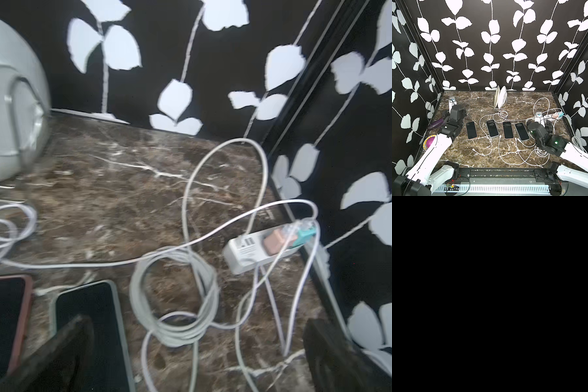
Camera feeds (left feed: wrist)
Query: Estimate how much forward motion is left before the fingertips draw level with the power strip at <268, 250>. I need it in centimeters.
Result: Estimated 23.6 centimetres.
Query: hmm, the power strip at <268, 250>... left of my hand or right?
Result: Confirmed: right.
